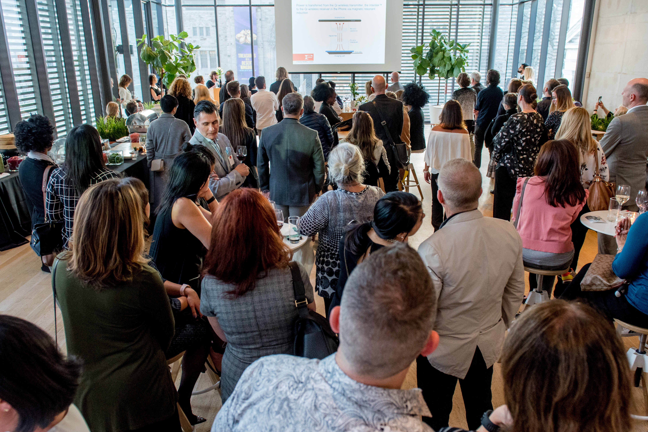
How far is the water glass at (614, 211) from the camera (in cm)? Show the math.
Opposite edges: (615, 197), (612, 221)
Physical size ≈ 17.2 cm
Apparent size = √((615 − 612)² + (221 − 197)²) = 24 px
Focal length ≈ 470 px
Distance from the camera = focal length × physical size / apparent size = 470 × 17.2 / 24 = 336.8 cm
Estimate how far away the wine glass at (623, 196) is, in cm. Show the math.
Opposite edges: (623, 184), (621, 208)
Physical size ≈ 16.6 cm
Apparent size = √((623 − 621)² + (208 − 184)²) = 24 px
Distance from the camera = focal length × physical size / apparent size = 470 × 16.6 / 24 = 325.1 cm
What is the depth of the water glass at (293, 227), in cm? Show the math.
Opposite edges: (294, 215), (294, 242)
Physical size ≈ 16.9 cm
Apparent size = 242 − 215 = 27 px
Distance from the camera = focal length × physical size / apparent size = 470 × 16.9 / 27 = 294.2 cm
